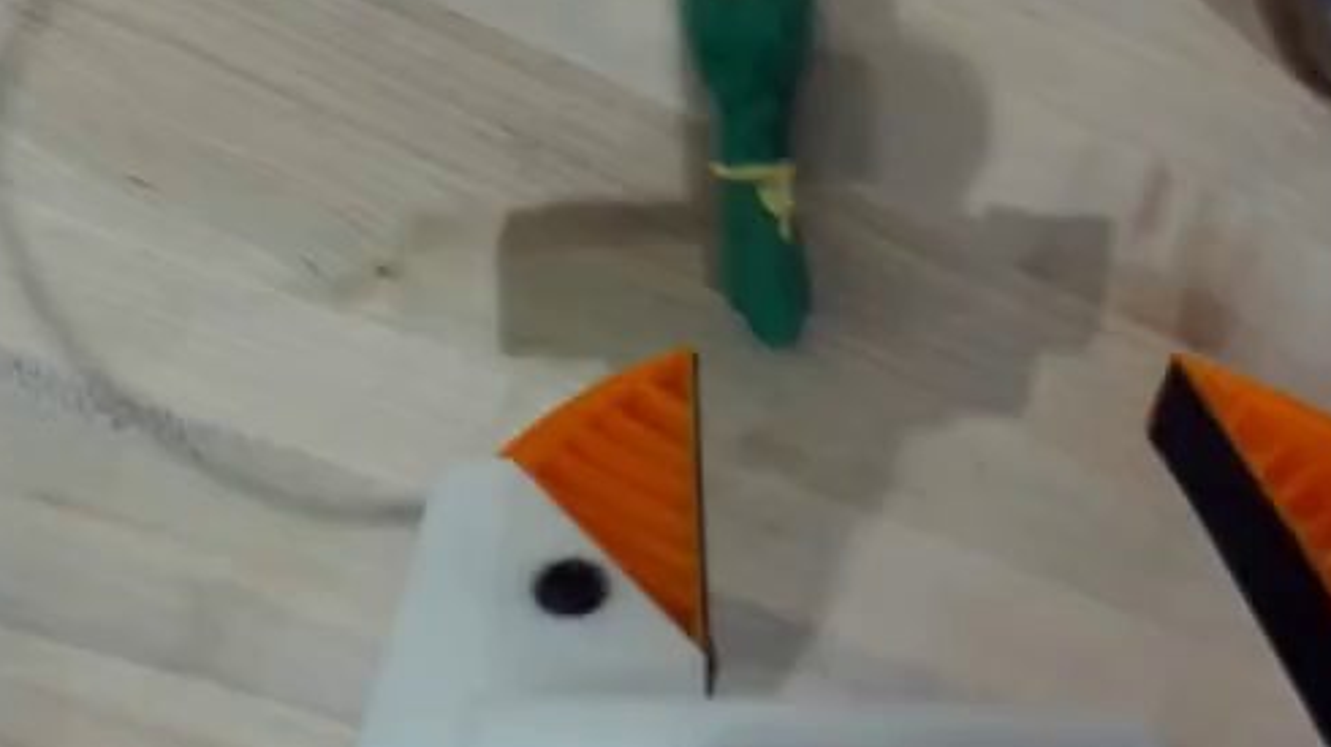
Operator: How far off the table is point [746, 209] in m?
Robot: It's 0.021 m up.
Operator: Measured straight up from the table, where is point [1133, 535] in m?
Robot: Its height is 0.000 m.
